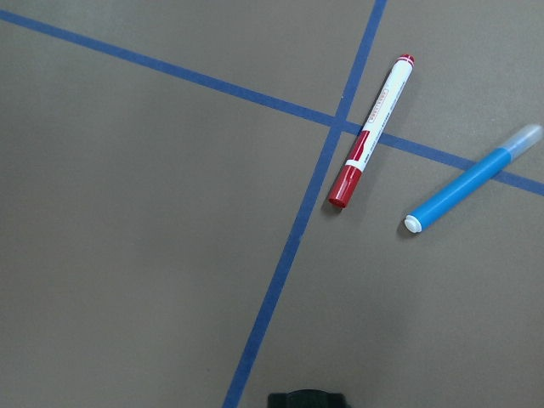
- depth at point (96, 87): 35.0 cm
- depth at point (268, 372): 27.8 cm
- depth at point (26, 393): 28.1 cm
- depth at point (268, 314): 28.9 cm
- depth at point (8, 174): 33.0 cm
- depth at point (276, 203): 31.2 cm
